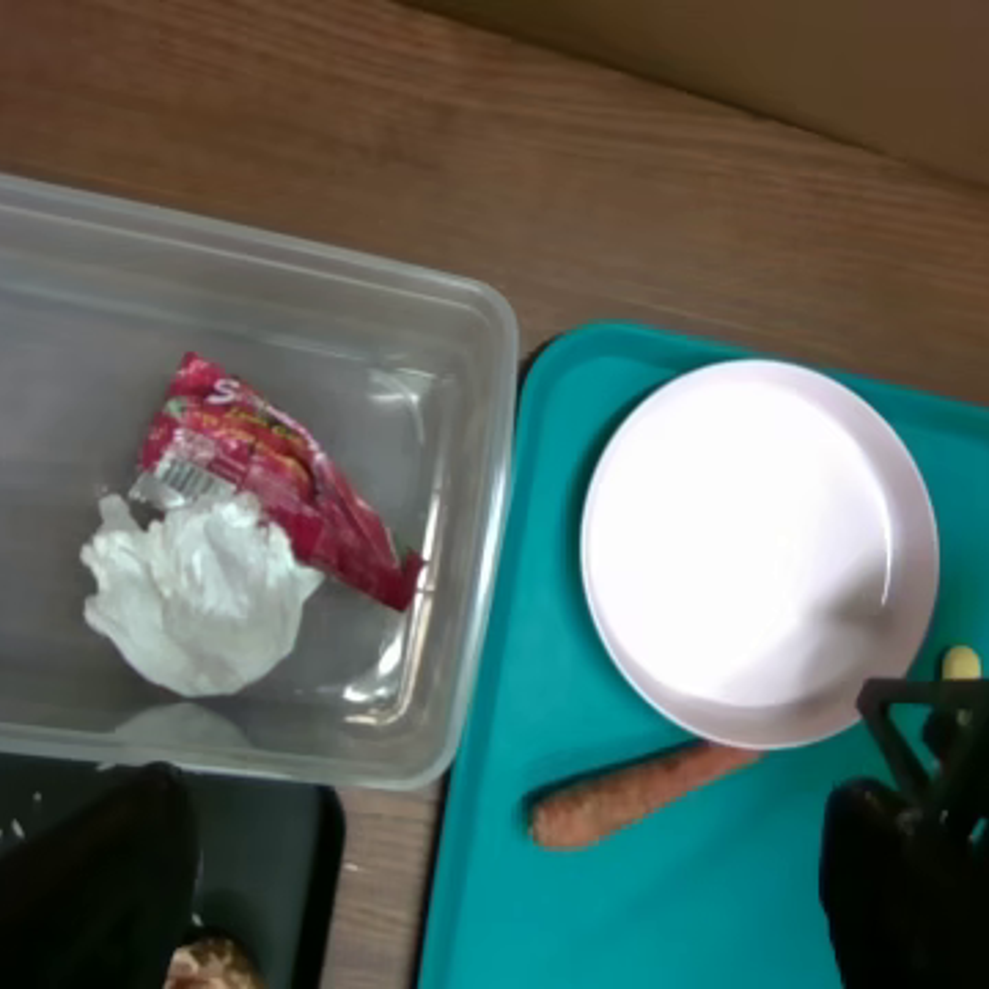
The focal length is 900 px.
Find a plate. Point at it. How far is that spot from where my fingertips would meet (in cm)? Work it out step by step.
Where the fingertips would meet: pixel (504, 813), depth ≈ 9.5 cm
Plate: pixel (759, 539), depth ≈ 45.0 cm
Forward = object depth − fingertip depth = 45.0 − 9.5 = 35.5 cm
Right of the fingertips ≈ 12.5 cm
Down from the fingertips ≈ -1.2 cm
Distance = √(forward² + right² + down²) = √(35.5² + 12.5² + (-1.2)²) = 37.7 cm
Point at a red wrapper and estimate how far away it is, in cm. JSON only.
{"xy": [226, 438], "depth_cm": 38.7}
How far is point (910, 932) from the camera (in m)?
0.078
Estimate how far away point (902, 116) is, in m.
0.457
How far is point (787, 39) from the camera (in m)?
0.420
